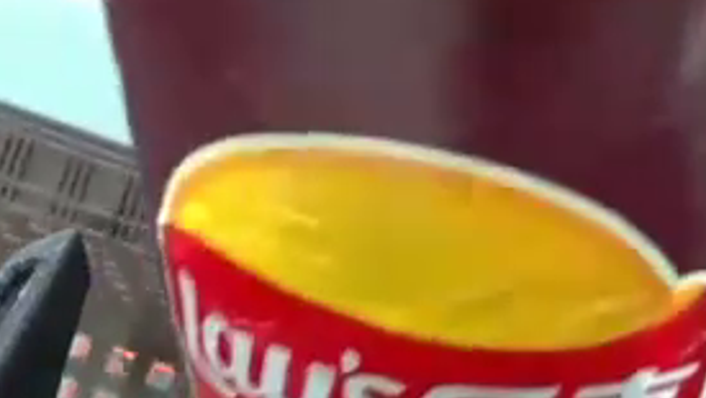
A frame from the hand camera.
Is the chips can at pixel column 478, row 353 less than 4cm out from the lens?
No.
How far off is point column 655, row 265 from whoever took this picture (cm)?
6.0cm.
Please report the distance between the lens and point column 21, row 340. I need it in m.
0.102m.
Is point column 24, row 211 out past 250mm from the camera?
No.
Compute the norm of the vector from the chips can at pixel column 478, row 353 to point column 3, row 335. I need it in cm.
6.4cm.
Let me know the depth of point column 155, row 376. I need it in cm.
21.7cm.
